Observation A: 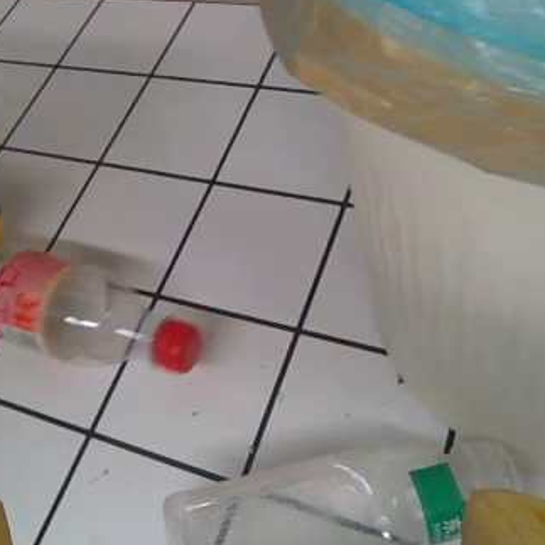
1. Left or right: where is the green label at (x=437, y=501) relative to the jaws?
Right!
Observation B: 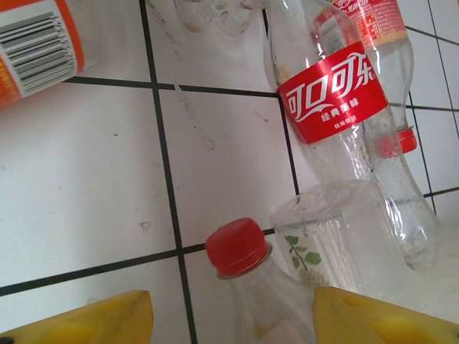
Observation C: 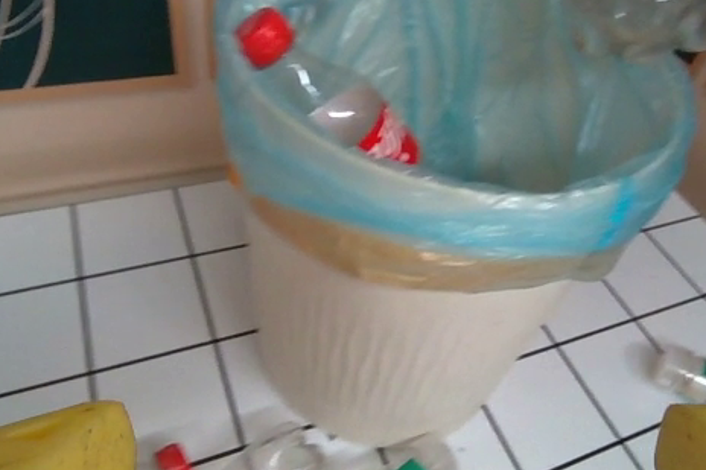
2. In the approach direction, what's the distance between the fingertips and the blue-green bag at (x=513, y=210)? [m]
Approx. 0.165 m.
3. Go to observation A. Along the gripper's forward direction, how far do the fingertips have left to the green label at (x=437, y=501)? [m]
About 0.156 m along the axis.
